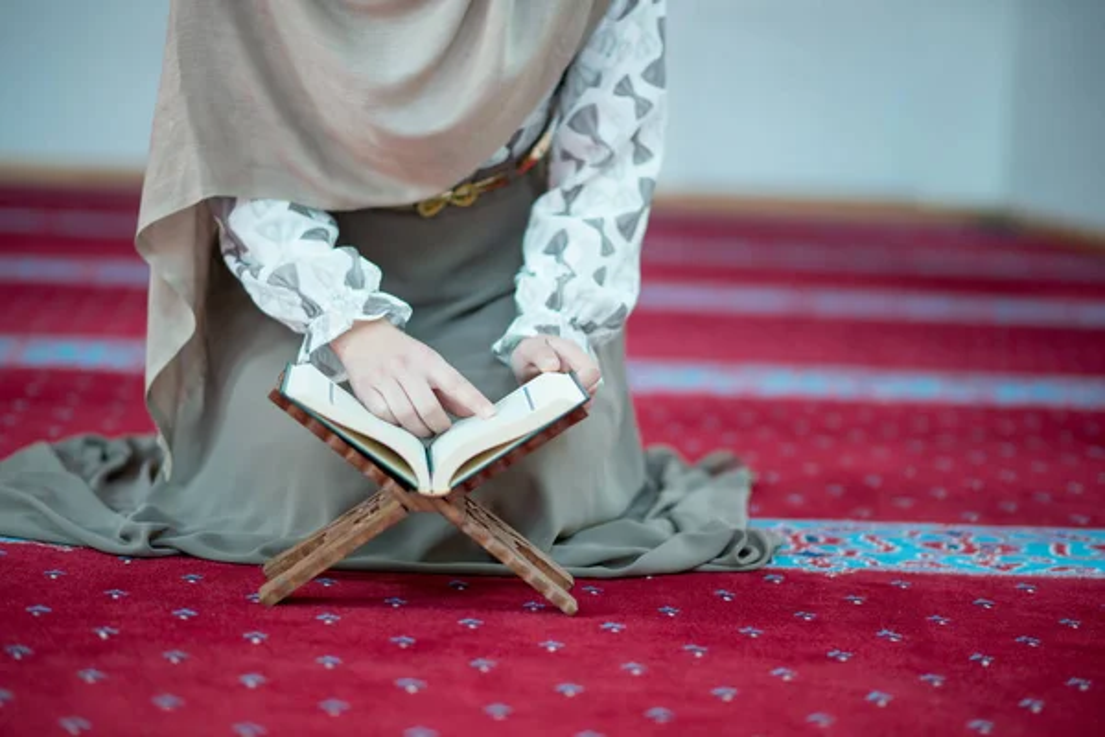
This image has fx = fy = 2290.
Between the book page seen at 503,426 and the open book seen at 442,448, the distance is 0.05 m.
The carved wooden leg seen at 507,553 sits 1.76 m from the camera.
